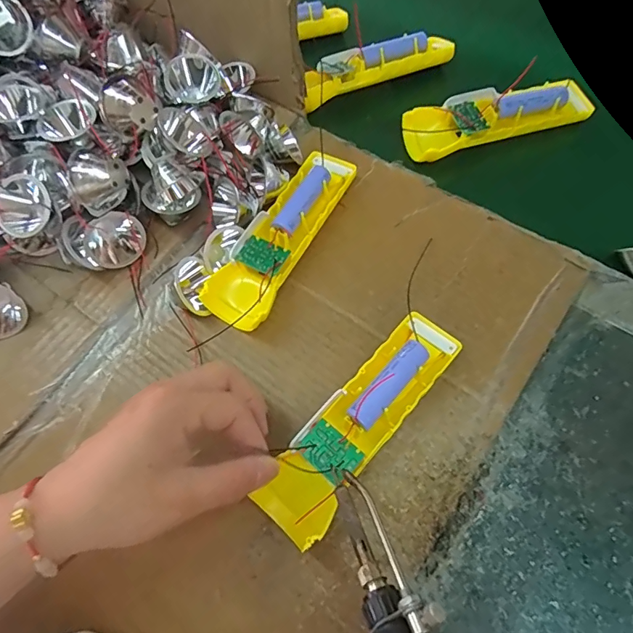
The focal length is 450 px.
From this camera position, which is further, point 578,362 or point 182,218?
point 182,218

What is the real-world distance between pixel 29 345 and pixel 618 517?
0.403 m

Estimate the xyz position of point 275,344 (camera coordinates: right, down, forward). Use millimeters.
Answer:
(-30, 20, 328)

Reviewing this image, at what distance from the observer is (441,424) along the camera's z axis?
29.4 centimetres

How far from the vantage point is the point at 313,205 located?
0.348 meters

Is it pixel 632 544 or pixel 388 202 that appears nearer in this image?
pixel 632 544

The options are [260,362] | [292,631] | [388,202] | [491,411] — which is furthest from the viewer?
[388,202]

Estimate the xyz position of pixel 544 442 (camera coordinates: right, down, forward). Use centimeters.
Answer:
(14.5, 8.0, 28.7)

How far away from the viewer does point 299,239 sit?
0.332m

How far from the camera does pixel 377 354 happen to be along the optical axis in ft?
0.974

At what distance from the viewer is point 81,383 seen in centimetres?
31.9

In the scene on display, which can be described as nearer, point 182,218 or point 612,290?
point 612,290

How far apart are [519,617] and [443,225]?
0.838 feet

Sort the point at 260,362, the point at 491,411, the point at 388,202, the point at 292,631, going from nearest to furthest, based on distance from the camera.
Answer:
the point at 292,631 < the point at 491,411 < the point at 260,362 < the point at 388,202

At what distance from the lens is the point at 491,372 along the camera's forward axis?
11.85 inches

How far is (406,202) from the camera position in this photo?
35.5cm

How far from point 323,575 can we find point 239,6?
397mm

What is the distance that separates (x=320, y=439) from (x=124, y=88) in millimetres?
268

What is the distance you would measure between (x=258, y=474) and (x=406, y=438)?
10.3 centimetres

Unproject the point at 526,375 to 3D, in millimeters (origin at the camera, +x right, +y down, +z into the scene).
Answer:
(138, 39, 296)

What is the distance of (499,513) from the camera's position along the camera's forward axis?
0.275 m

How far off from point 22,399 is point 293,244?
0.216m

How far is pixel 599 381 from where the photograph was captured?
29.5 centimetres
